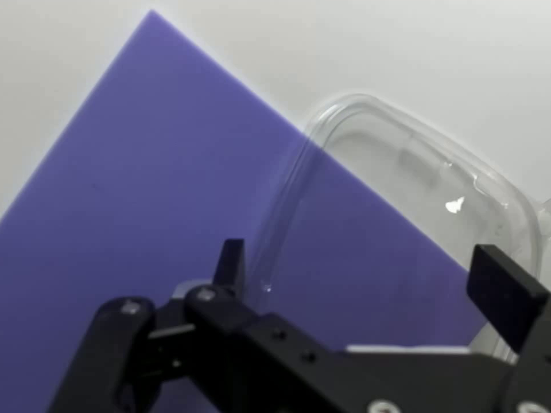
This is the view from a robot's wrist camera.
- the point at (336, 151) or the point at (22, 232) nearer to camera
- That would be the point at (22, 232).
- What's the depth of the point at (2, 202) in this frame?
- Depth: 5.4 in.
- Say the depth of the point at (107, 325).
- Roughly 4.0 in from the viewpoint.
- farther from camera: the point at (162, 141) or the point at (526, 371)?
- The point at (162, 141) is deeper.
